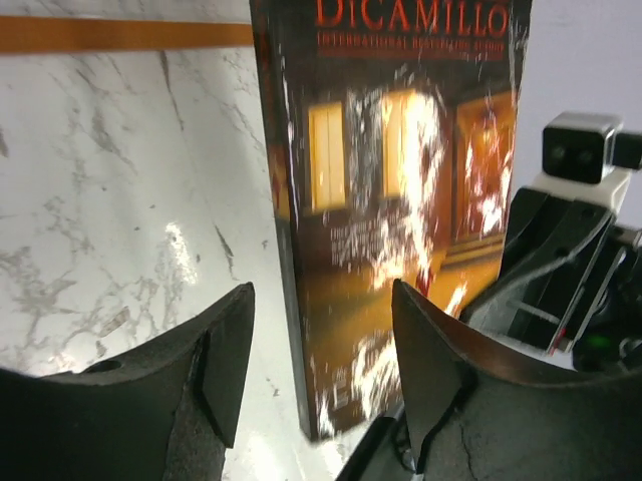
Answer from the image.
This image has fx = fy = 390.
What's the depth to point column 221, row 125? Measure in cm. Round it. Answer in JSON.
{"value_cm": 38}

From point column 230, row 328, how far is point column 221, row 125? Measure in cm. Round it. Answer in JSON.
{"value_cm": 31}

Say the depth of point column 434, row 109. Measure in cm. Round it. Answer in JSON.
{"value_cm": 16}

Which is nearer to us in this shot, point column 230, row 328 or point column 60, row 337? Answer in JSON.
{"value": "point column 230, row 328"}

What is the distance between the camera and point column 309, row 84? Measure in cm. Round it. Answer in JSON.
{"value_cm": 13}

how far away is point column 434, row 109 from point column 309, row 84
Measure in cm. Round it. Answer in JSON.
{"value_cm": 6}

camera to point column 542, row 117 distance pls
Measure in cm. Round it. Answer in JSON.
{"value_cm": 70}

